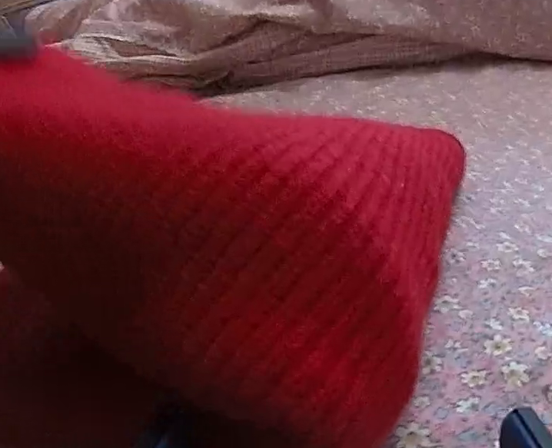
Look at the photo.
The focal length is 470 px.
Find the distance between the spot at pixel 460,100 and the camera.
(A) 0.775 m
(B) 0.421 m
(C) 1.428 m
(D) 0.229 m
B
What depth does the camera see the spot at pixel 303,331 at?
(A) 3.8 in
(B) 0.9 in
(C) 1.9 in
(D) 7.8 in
A
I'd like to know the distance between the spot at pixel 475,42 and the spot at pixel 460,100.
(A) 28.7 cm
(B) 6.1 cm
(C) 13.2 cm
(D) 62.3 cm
C
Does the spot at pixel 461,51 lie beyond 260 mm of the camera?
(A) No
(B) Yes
B
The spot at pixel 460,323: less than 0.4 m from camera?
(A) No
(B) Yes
B
